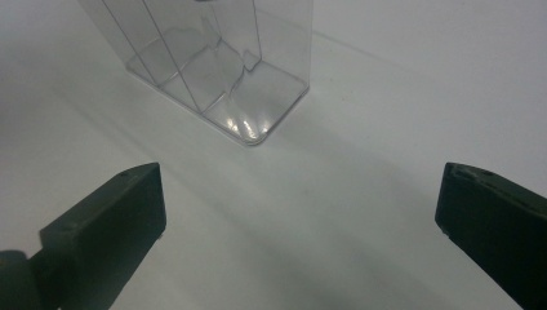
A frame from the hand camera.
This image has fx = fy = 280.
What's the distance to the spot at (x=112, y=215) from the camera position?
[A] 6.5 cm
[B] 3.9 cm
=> A
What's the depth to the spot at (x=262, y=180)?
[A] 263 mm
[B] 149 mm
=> B
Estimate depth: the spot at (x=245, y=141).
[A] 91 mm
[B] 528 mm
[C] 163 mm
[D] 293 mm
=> C
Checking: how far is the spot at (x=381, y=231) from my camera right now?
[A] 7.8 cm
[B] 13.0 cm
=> B
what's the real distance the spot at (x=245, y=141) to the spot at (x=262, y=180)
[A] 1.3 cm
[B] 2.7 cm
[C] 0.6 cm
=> B
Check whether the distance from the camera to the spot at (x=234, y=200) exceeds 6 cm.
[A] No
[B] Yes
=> B
